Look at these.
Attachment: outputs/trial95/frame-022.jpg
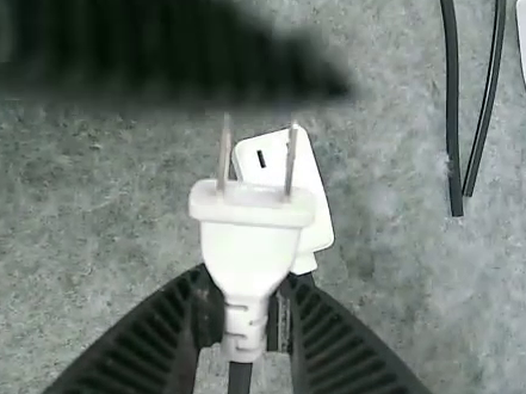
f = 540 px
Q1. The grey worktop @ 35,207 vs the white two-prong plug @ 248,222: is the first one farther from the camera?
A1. Yep.

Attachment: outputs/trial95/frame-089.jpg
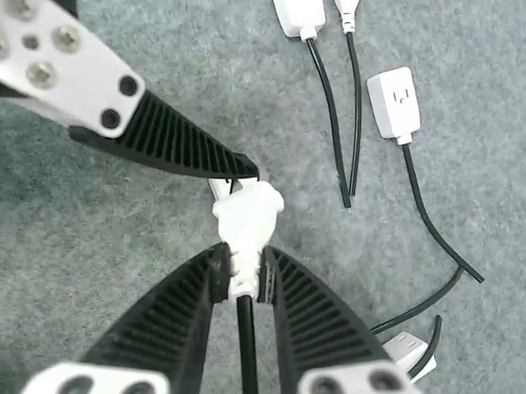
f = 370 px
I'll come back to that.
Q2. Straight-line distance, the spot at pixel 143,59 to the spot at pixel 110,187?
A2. 0.088 m.

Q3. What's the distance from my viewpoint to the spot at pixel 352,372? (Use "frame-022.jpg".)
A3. 0.096 m.

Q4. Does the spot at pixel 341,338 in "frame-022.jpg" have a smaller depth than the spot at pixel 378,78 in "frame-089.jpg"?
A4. Yep.

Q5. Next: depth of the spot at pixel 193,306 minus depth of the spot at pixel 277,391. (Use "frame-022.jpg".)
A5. -0.113 m.

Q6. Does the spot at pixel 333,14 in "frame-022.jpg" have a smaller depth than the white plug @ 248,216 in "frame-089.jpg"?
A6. Nope.

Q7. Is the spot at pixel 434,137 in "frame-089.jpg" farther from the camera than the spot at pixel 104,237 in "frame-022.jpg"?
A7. Yep.

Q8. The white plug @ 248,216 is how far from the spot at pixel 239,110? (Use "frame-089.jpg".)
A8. 0.139 m.

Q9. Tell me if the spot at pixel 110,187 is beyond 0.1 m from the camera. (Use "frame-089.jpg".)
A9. Yep.

